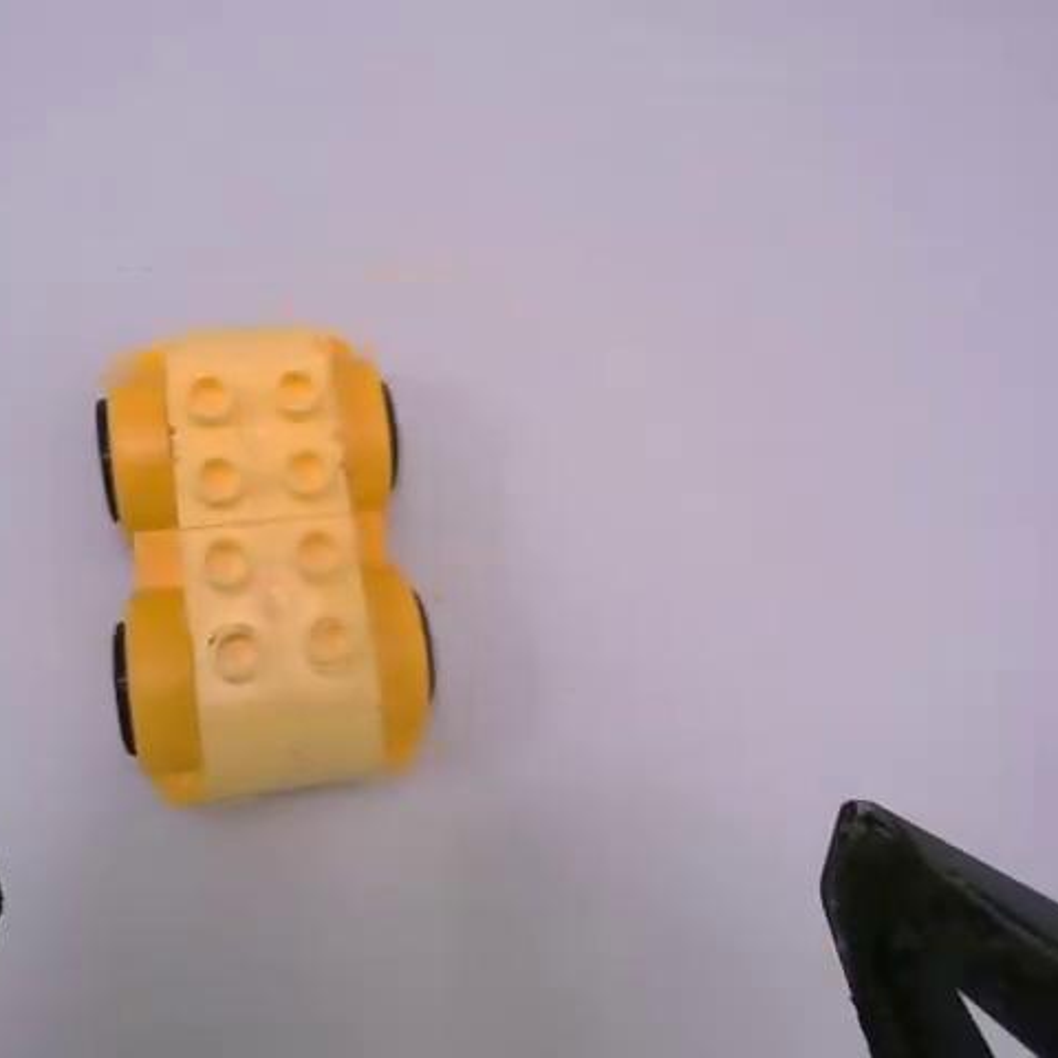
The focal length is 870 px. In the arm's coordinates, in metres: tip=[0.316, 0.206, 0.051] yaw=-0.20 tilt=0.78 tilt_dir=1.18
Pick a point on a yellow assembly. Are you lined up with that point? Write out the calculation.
Yellow assembly: pixel (274, 651)
Spot straight below the gripper: (328, 838)
Error right in the image ≈ -0.014 m
Error up in the image ≈ 0.033 m
Image right, in the arm's axes = (cos(yaw), sin(yaw)) = (cos(-0.20), sin(-0.20)) = (0.980, -0.199)
Image up, in the arm's axes = (-sin(yaw), cos(yaw)) = (0.199, 0.980)
Move = error right × image right + error up × image up = -0.014 × (0.980, -0.199) + 0.033 × (0.199, 0.980) = (-0.007, 0.035) m
Goal = tip + move = (0.316, 0.206) + (-0.007, 0.035) = (0.309, 0.241) m
Distance to move = √((-0.007)² + 0.035²) = 0.036 m
Lined up (within 0.02 m)? 0.036 ≥ 0.02, so no
